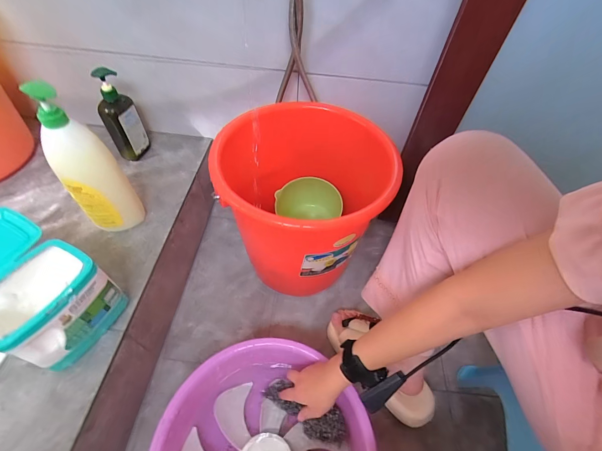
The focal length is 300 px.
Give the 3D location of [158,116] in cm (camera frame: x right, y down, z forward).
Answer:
(-37.5, -28.5, 77.9)

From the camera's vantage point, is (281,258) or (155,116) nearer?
(281,258)

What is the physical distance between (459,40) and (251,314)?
677mm

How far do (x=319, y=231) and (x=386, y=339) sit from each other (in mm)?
176

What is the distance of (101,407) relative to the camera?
1.503 ft

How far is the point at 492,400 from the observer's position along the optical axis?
610 millimetres

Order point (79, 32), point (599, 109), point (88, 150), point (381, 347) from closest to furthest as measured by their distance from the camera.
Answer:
1. point (381, 347)
2. point (88, 150)
3. point (79, 32)
4. point (599, 109)

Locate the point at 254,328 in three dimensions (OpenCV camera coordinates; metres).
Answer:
(-0.109, 0.240, 0.694)

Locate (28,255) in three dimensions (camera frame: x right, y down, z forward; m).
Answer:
(-0.389, 0.043, 0.423)

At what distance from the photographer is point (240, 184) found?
0.670 m

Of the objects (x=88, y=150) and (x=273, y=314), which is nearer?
(x=88, y=150)

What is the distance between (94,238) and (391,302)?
59.3 centimetres

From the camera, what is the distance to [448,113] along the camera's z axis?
1.925 ft

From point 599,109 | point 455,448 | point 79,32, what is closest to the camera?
point 455,448

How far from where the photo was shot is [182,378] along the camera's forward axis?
62.5cm

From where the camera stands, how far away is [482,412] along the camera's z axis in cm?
60.2

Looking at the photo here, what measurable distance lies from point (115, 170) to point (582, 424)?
2.418 ft

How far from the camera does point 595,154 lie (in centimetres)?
81.2

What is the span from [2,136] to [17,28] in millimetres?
226

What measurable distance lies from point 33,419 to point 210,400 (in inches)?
10.29

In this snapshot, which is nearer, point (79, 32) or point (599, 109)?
point (79, 32)

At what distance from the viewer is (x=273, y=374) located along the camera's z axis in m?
0.603

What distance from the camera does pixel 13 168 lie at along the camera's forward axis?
26.29 inches
